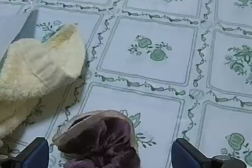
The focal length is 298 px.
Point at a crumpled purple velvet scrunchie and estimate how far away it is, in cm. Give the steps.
Location: (101, 161)
Endpoints: (65, 160), (137, 146)
Apparent size = √((137 − 65)² + (160 − 146)²) = 73 px
Real size ≈ 5.2 cm
Distance = focal length × real size / apparent size = 298 × 5.2 / 73 = 21.2 cm
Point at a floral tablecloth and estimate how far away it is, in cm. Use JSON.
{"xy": [190, 44], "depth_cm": 27.9}
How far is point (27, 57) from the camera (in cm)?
22.4
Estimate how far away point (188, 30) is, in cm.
29.1
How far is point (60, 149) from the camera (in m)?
0.198
